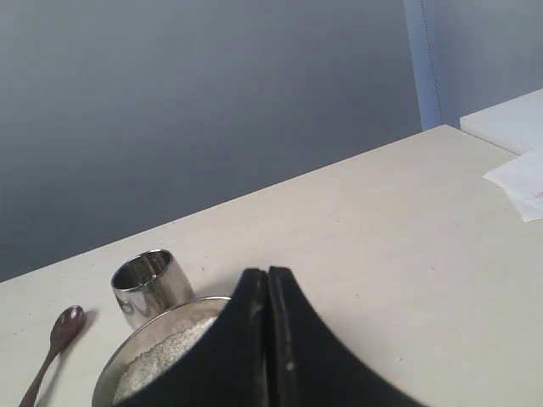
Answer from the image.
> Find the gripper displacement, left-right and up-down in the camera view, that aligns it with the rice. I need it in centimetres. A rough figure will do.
Needs 10 cm left and 20 cm down to point at the rice.
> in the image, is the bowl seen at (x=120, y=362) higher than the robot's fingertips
No.
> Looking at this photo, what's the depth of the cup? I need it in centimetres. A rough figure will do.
Roughly 42 cm.
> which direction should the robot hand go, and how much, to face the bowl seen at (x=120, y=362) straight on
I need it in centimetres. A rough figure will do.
Just 13 cm left and 20 cm down.
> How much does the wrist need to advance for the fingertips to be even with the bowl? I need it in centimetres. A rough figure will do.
19 cm in the pointing direction.
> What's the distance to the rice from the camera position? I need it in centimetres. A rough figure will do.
It's roughly 37 cm from the lens.
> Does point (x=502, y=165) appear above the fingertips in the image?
Yes.
